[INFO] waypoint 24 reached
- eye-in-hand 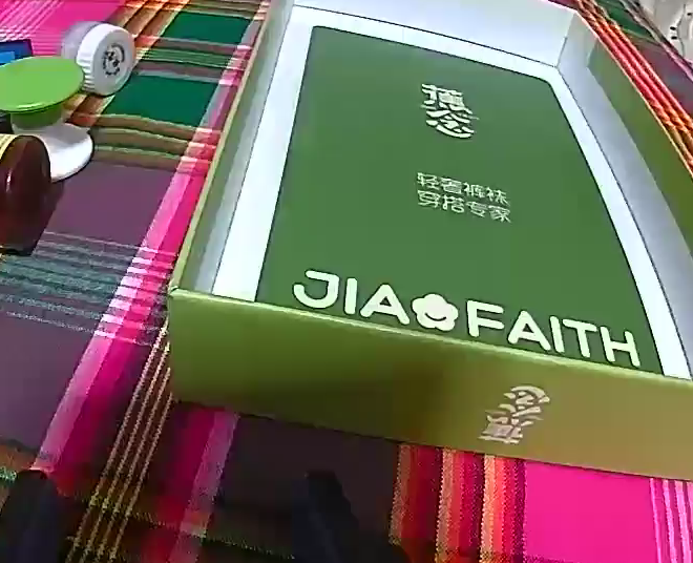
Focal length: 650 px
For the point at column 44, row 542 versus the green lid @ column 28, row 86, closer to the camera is the point at column 44, row 542.
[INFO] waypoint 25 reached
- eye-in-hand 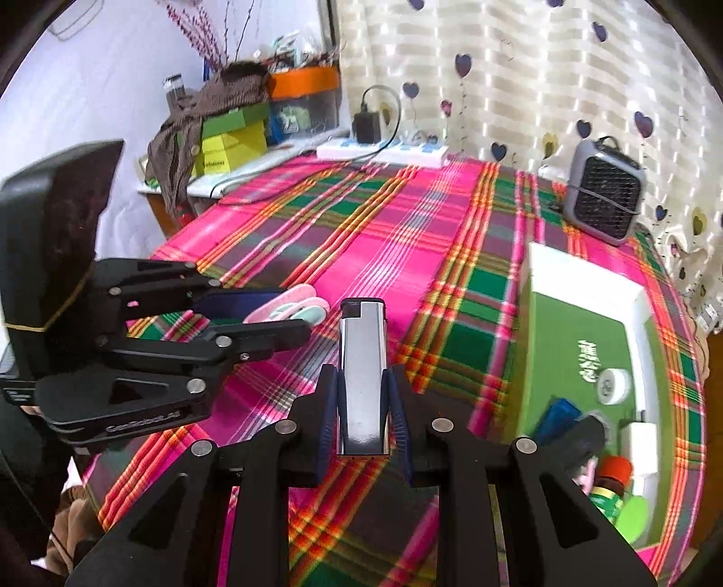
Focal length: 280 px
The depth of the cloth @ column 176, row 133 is 19.0 inches.
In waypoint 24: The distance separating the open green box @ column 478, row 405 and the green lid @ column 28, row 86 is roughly 6.0 inches.
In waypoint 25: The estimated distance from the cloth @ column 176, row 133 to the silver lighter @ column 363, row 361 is 29.0 inches.
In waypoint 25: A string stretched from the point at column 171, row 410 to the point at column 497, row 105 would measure 28.2 inches.
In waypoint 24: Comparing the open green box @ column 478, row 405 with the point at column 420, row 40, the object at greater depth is the point at column 420, row 40.
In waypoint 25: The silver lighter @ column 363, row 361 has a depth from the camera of 4.9 inches.
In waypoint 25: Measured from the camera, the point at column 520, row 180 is 15.8 inches away.
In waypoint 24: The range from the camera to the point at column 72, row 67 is 7.1 inches.
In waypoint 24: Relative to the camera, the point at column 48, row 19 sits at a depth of 10.9 inches.
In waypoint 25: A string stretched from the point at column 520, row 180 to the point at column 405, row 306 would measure 14.9 inches.
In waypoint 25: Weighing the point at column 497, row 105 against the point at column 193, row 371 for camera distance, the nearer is the point at column 193, row 371.
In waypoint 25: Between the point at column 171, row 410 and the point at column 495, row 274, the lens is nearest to the point at column 171, row 410.
